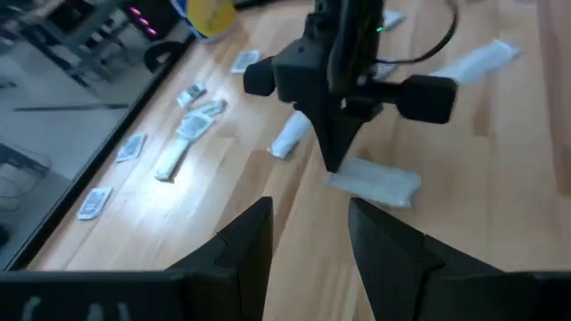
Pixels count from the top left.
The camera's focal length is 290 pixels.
1. What's the straight distance from pixel (119, 105) over to the table @ (455, 214), in inches? A rough figure will do. Return JSON.
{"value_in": 130}
2. dist pixel (62, 178) to pixel (293, 81), in inches? A rough figure will do. Return JSON.
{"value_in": 120}
3. Give me the depth of the table @ (455, 214). [inches] A rough figure will do. Return JSON.
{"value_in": 10}
4. What's the camera's distance to pixel (119, 105), in inches? A rough figure will do. Return JSON.
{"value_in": 114}
